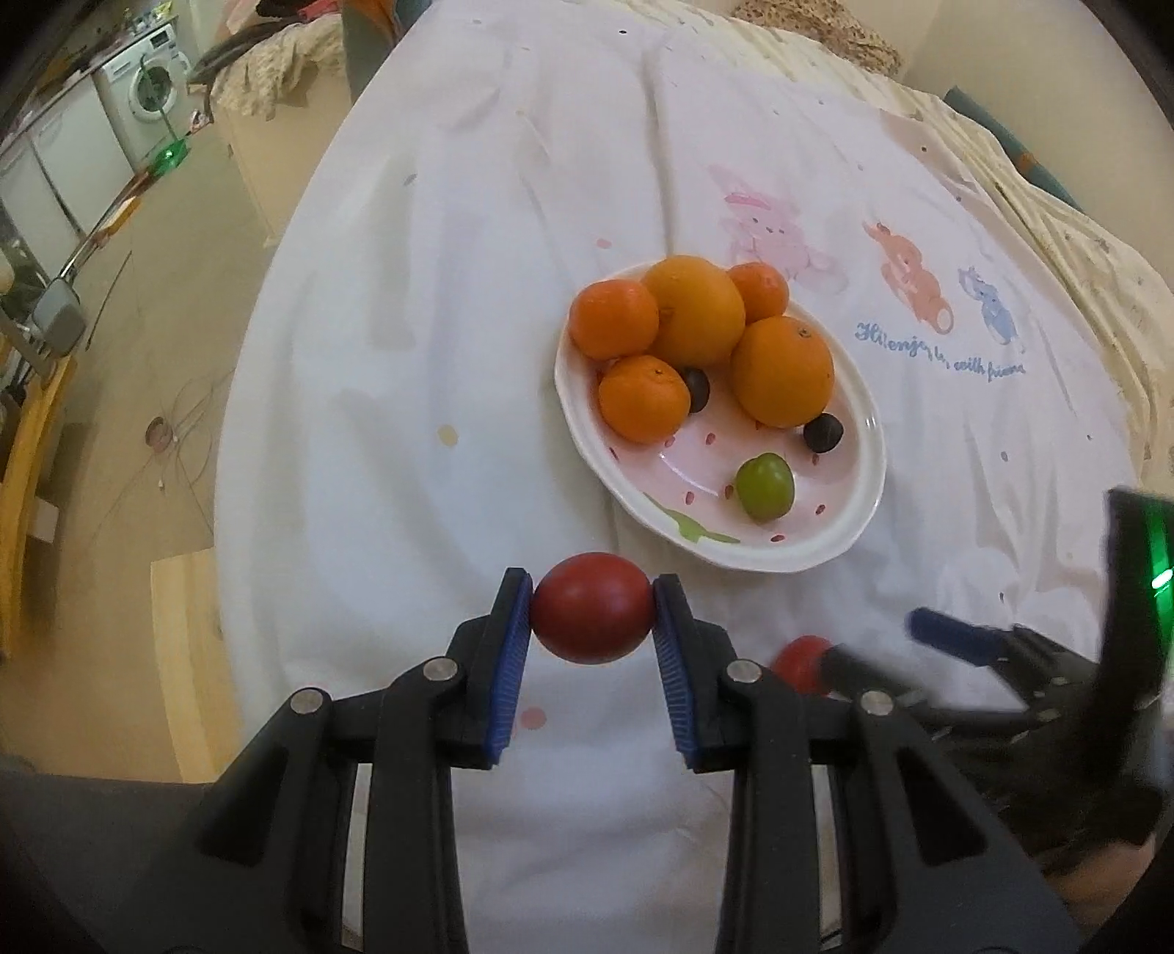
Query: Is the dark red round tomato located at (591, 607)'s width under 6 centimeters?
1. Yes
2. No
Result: 1.
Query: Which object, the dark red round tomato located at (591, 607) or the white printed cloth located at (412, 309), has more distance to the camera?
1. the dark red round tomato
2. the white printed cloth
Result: 2.
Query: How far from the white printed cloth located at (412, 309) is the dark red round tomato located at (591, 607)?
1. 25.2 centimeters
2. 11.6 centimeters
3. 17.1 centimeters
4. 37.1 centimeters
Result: 3.
